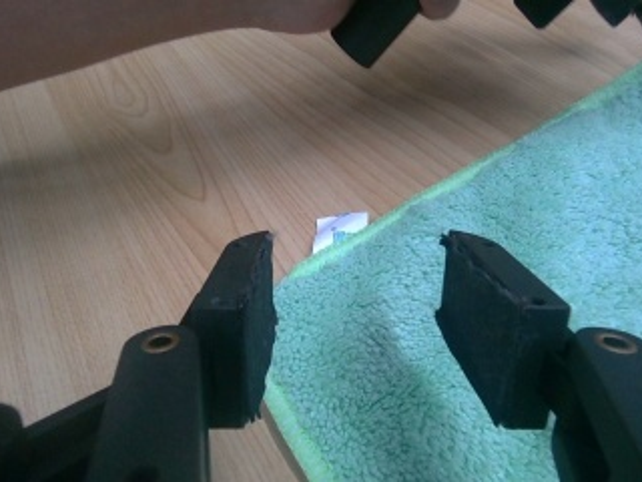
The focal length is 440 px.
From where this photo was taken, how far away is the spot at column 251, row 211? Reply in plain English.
The range from the camera to the spot at column 251, row 211 is 18 centimetres.
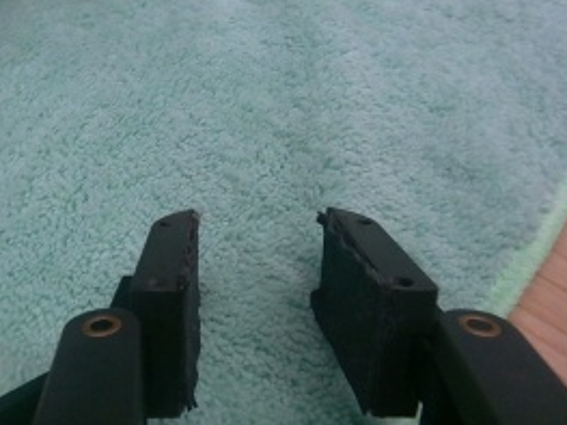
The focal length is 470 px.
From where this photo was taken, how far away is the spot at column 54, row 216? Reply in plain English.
The range from the camera to the spot at column 54, row 216 is 11 centimetres.
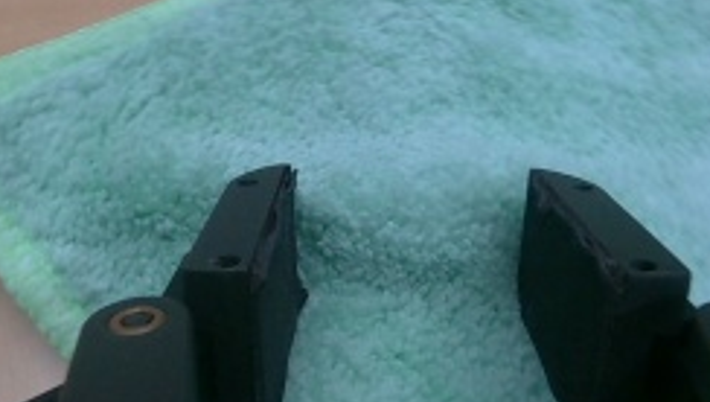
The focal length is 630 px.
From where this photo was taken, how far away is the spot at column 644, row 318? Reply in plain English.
The range from the camera to the spot at column 644, row 318 is 7 centimetres.
